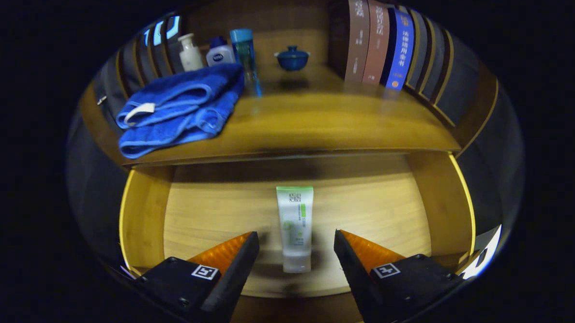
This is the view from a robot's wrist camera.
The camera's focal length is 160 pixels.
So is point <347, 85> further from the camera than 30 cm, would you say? No
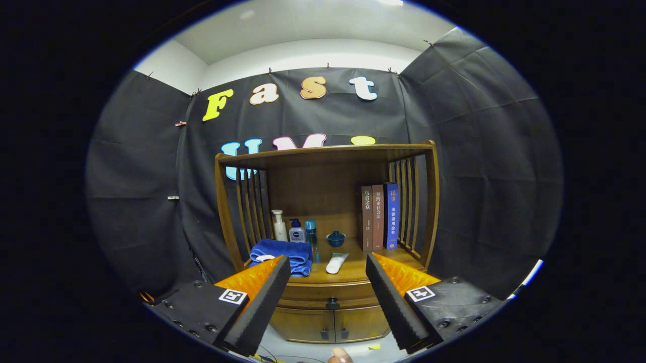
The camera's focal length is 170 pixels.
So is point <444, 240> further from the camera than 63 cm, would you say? Yes
